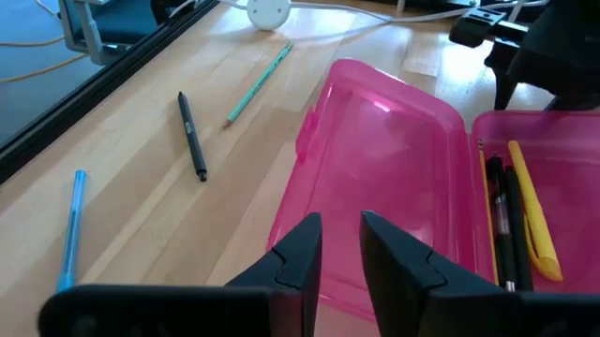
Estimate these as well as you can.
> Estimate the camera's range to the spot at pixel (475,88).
The camera is 38 cm from the spot at pixel (475,88).
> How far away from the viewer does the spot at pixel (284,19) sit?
47 cm.
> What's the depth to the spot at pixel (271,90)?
Looks like 38 cm.
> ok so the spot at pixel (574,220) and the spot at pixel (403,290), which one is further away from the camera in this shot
The spot at pixel (574,220) sits farther back.
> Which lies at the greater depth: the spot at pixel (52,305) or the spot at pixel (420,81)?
It would be the spot at pixel (420,81).
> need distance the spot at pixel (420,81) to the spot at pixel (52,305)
Just about 41 cm.
